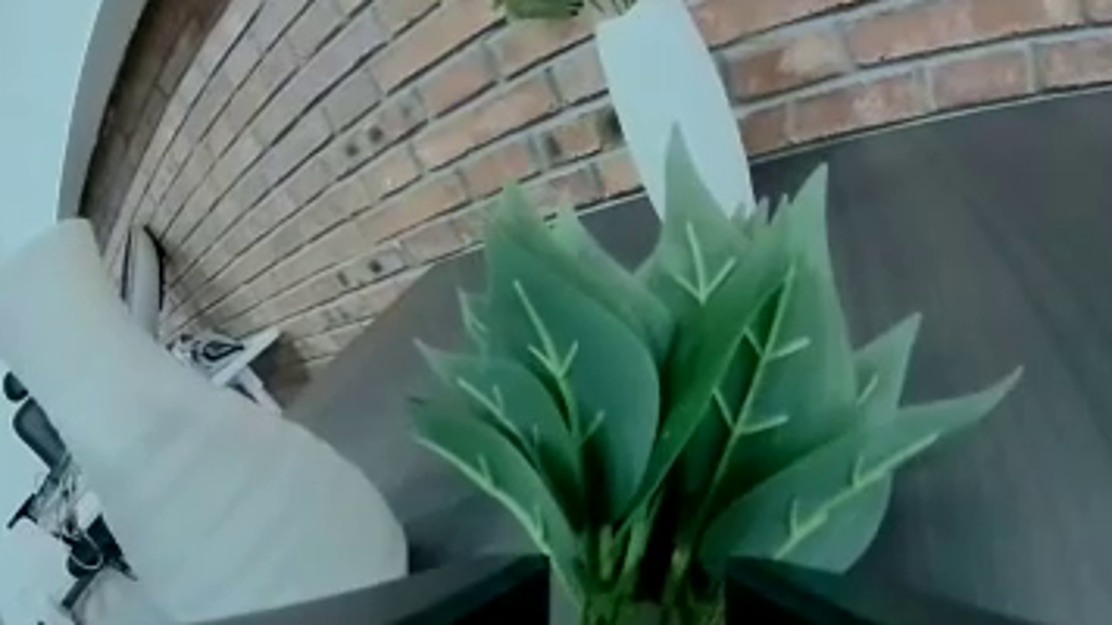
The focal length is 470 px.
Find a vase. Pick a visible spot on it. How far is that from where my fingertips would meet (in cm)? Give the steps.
Where the fingertips would meet: pixel (598, 556), depth ~ 10.7 cm
Vase: pixel (676, 107), depth ~ 28.4 cm
Forward = object depth - fingertip depth = 28.4 - 10.7 = 17.7 cm
Right of the fingertips ~ 3.8 cm
Down from the fingertips ~ -20.0 cm
Distance = sqrt(forward**2 + right**2 + down**2) = sqrt(17.7**2 + 3.8**2 + (-20.0)**2) = 27.0 cm
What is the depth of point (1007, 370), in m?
0.167
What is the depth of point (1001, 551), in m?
0.119
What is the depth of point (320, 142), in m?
0.631
